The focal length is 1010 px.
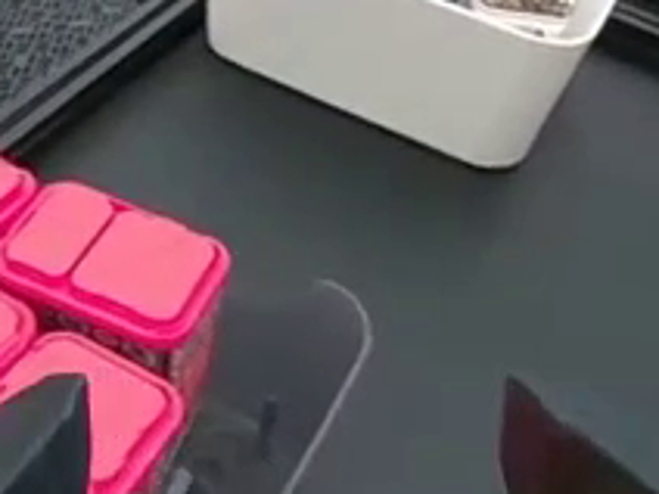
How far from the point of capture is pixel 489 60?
0.467 meters

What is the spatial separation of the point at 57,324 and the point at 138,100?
226 millimetres

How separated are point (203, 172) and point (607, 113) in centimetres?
23.7

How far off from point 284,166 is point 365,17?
0.079m

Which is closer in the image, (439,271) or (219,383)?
(219,383)

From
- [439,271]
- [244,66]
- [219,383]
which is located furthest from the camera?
[244,66]

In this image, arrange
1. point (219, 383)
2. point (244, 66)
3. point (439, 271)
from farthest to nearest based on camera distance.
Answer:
point (244, 66), point (439, 271), point (219, 383)

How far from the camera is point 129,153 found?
46.8 centimetres

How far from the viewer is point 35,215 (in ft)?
1.003

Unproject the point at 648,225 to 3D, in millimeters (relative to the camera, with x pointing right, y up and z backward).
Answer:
(152, 10, -510)

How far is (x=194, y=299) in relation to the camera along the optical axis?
11.76 inches

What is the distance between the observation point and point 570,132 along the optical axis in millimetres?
553

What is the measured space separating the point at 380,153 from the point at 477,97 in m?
0.055

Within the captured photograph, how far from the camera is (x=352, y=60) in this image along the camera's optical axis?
49.8 centimetres

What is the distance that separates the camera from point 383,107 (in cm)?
50.9

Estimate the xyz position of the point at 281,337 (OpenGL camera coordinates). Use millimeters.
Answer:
(-17, -30, -334)

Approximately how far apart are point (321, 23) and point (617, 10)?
0.715ft

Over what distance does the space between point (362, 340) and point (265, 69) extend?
0.254m

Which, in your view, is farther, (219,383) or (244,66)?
(244,66)

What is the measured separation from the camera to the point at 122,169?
46.0 cm

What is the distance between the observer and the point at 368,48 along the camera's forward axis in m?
0.488

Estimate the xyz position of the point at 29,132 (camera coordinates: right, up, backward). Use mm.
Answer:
(-136, 52, -444)
